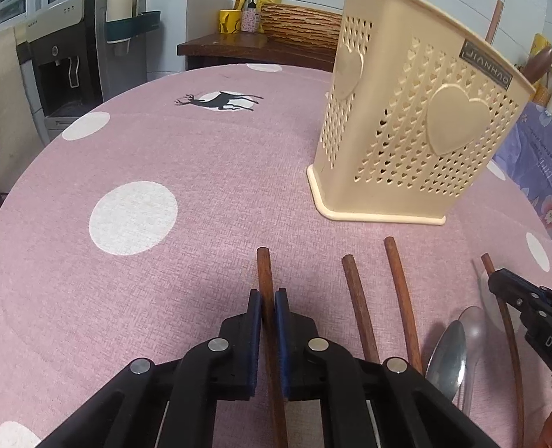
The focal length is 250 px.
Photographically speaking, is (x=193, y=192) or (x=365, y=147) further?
(x=193, y=192)

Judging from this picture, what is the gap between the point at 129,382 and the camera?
0.172 ft

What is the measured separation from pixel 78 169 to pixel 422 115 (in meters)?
0.276

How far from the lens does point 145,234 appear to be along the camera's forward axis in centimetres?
14.9

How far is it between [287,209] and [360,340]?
0.102 meters

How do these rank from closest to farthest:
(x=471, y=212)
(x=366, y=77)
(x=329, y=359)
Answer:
(x=329, y=359) < (x=366, y=77) < (x=471, y=212)

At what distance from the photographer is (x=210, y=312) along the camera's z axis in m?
0.125

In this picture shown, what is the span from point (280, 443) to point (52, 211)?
0.745 feet

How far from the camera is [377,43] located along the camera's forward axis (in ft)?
0.292

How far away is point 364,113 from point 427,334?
139mm

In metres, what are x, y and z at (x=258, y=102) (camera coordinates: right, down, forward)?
(-0.022, -0.158, 0.299)

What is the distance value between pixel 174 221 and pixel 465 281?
230mm

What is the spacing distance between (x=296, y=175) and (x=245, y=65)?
0.344 m

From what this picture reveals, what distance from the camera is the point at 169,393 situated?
58 mm

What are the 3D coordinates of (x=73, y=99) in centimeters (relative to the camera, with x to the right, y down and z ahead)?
(-63.3, -40.2, 53.1)

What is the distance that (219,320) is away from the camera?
0.402 ft

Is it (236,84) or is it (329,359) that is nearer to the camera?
(329,359)

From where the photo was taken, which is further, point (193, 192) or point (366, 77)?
point (193, 192)

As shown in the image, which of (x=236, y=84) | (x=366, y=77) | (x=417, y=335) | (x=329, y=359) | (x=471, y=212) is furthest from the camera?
(x=236, y=84)

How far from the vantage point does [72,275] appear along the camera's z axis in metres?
0.119

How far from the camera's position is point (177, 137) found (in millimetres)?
225

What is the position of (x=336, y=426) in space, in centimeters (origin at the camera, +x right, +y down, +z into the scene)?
(1.5, 4.7, 4.3)

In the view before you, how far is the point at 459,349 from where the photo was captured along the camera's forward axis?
0.102 metres
